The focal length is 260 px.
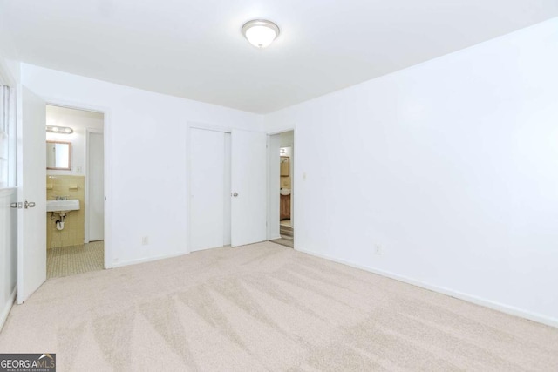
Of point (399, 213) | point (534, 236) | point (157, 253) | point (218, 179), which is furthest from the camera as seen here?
point (218, 179)

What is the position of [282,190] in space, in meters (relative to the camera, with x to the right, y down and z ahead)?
(0.11, 0.12, 6.84)

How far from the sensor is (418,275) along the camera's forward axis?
2703 millimetres

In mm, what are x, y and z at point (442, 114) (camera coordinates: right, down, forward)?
(1611, -704, 2514)

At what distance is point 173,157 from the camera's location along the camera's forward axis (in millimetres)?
3666

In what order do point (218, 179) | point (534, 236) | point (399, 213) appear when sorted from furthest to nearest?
1. point (218, 179)
2. point (399, 213)
3. point (534, 236)

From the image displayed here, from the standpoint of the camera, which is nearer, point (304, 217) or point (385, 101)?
point (385, 101)

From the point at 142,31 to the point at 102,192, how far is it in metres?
3.68

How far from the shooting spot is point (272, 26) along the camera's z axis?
6.48 feet

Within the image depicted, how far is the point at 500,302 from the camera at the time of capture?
7.22ft

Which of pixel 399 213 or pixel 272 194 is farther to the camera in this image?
pixel 272 194

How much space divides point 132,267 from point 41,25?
259 cm

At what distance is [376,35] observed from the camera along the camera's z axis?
2.15m

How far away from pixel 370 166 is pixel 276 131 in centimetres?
195

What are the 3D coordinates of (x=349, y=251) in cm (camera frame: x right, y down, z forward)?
(92, 86, 335)

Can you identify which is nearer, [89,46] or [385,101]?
[89,46]

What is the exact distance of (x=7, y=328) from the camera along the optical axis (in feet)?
6.19

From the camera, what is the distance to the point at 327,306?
7.37 ft

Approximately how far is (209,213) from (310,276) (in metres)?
2.03

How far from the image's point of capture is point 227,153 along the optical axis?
4.38 meters

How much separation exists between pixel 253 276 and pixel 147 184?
6.21 ft

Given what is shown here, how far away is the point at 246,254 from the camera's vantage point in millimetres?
3826

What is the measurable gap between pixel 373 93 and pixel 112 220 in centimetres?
358
